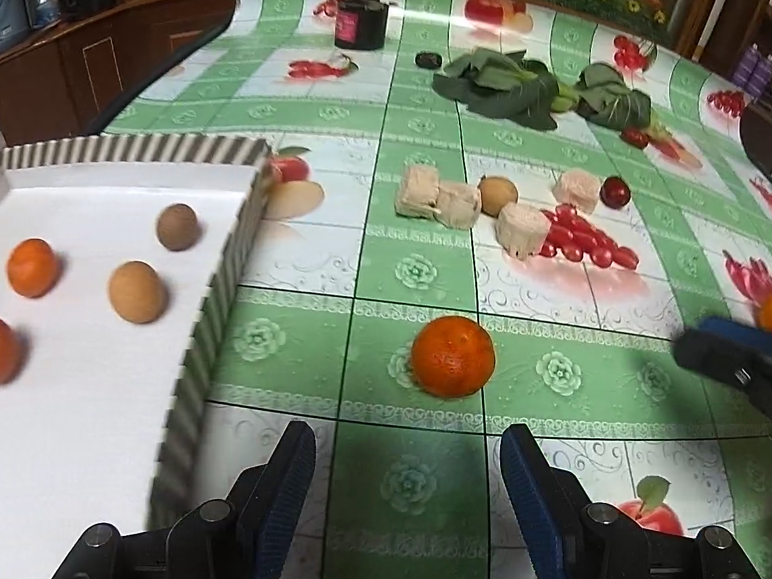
After a horizontal flip of the picture, would the dark orange at pixel column 453, row 360 sit further to the right or left than the brown nut-like ball at pixel column 177, row 223?
Left.
The brown round fruit at pixel column 136, row 291 would fall on which page of a book spread, right or left, if the image is printed mirrored?
Right.
Does dragging the white tray at pixel column 91, row 397 rightward take it away from the middle of the image?
No.
To back away from the brown nut-like ball at pixel column 177, row 223, should the gripper move toward the left or right side of the image?
Right.
A graduated filter darkens the photo progressively toward its bottom edge. Which of the brown nut-like ball at pixel column 177, row 223 or the dark orange at pixel column 453, row 360 gets darkened more?
The dark orange.
